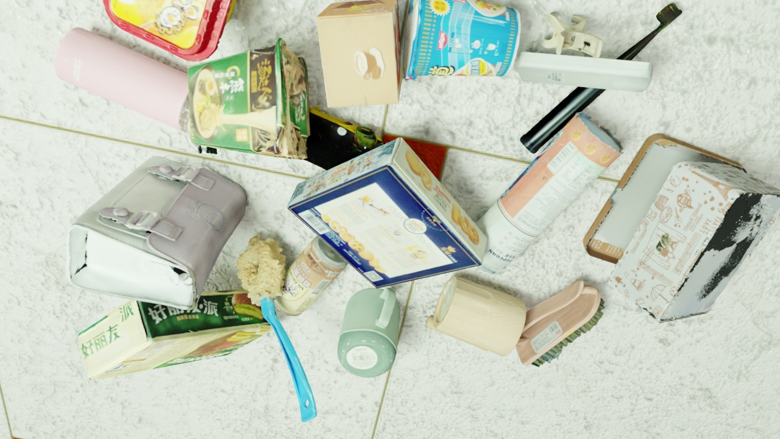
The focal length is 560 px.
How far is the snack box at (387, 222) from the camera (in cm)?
68.5
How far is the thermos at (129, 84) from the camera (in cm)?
66.2
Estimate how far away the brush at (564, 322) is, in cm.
78.0
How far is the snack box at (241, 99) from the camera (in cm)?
59.4
